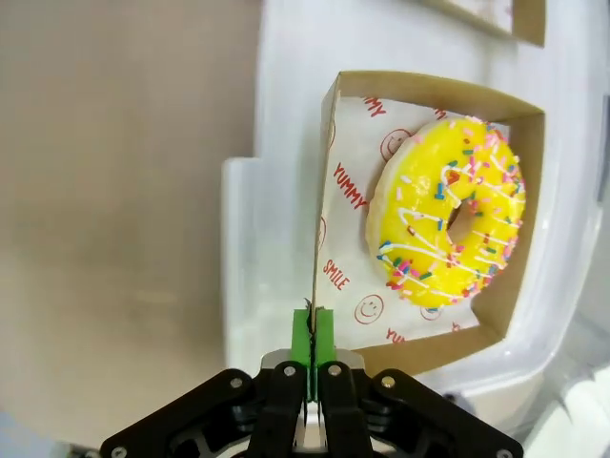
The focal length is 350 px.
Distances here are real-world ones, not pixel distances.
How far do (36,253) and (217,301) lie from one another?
134 millimetres

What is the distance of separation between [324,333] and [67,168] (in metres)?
0.179

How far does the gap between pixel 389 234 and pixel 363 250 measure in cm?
3.5

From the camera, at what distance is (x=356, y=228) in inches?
7.42

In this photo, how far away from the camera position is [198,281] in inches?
8.31

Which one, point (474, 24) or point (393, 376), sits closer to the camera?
point (393, 376)

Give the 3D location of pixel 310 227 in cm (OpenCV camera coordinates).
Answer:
(0.3, -0.5, 20.0)

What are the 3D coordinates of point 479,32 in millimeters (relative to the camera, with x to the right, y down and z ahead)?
(118, -137, 184)

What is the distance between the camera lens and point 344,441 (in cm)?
7.5

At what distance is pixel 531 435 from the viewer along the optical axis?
0.390 metres

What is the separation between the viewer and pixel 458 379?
0.828 ft

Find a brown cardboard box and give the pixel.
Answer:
(329, 182)

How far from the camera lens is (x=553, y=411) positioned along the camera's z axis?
1.191 feet

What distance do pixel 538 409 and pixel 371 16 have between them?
0.502 metres

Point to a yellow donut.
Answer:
(448,224)

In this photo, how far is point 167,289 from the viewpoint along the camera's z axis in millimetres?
209

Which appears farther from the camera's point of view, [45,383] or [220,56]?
[45,383]

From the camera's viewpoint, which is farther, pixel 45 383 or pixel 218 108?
pixel 45 383

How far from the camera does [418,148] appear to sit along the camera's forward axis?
0.528 ft
